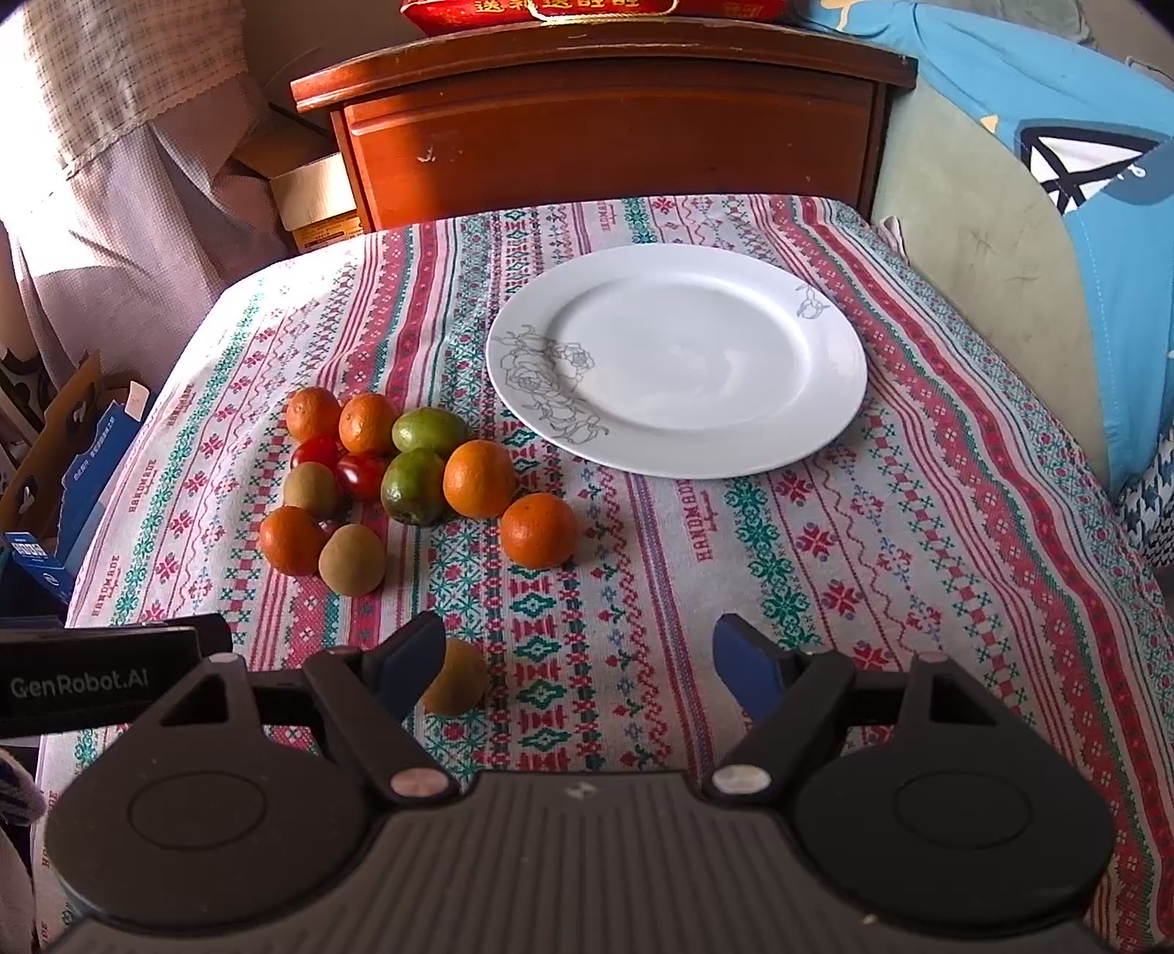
I'd like to know the distance between the green fruit at [413, 481] and the white plate at [695, 362]. Round it. Tell me briefly.
Around 16 cm, point to point.

Quick check: width of the orange at [536, 531]? Round it. Tell me briefly.
3 cm wide.

So how far is the orange at [536, 531] from the wooden headboard at [532, 114]? Round it. Answer in a sentence.
It's about 34 cm.

